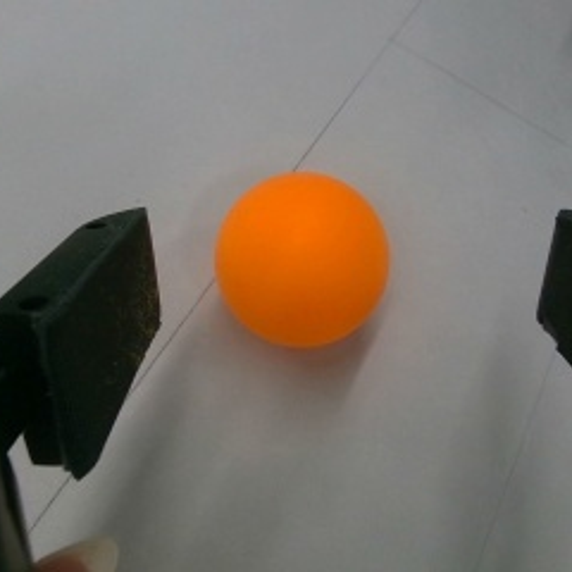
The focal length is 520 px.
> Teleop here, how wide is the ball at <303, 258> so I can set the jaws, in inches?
roughly 1.5 in
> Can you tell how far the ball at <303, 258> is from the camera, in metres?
roughly 0.103 m
